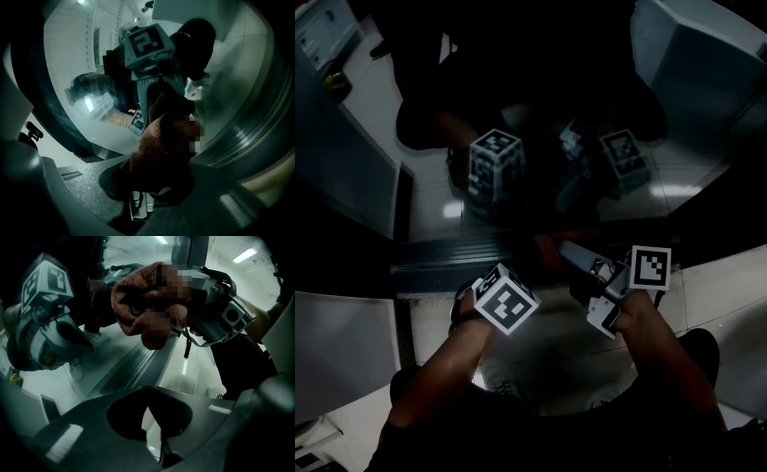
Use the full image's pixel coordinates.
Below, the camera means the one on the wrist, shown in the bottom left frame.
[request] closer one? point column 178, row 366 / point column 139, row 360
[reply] point column 139, row 360
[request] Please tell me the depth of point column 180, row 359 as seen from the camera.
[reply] 52.6 centimetres
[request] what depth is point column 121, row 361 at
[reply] 29.3 centimetres
